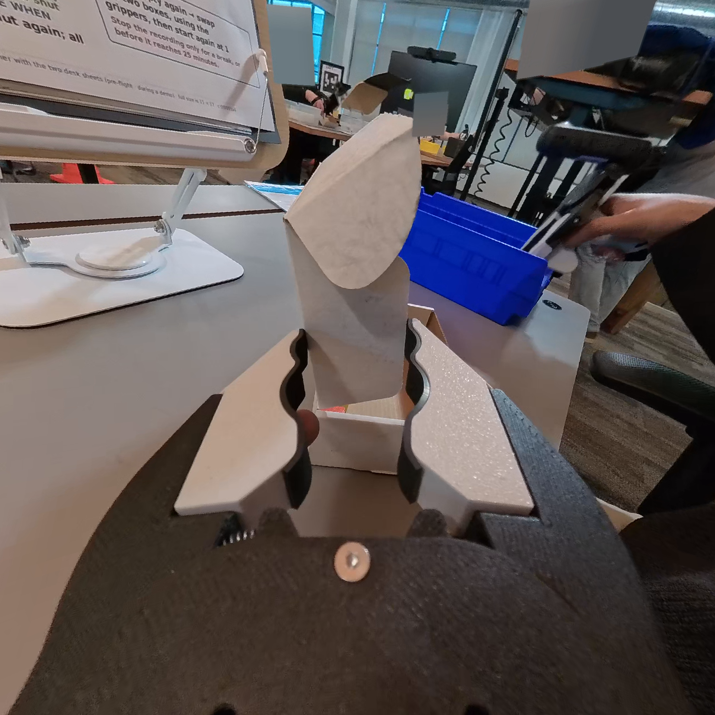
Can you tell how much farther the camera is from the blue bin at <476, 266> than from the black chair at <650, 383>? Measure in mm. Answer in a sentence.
Seen from the camera, the blue bin at <476, 266> lies further off than the black chair at <650, 383> by about 86 millimeters.

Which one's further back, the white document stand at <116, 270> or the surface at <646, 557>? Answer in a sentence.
From the camera's viewpoint, the farther of the white document stand at <116, 270> and the surface at <646, 557> is the white document stand at <116, 270>.

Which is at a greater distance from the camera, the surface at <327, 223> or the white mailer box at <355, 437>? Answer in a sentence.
Between the surface at <327, 223> and the white mailer box at <355, 437>, the one lying at greater depth is the white mailer box at <355, 437>.

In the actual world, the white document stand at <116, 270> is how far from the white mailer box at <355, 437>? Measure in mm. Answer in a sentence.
The vector from the white document stand at <116, 270> to the white mailer box at <355, 437> has a length of 309 millimeters.

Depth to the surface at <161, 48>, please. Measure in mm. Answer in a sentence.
Along the camera's viewing axis, the surface at <161, 48> is 222 millimeters out.

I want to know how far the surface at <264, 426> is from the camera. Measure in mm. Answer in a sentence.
The distance between the lens and the surface at <264, 426> is 80 millimeters.

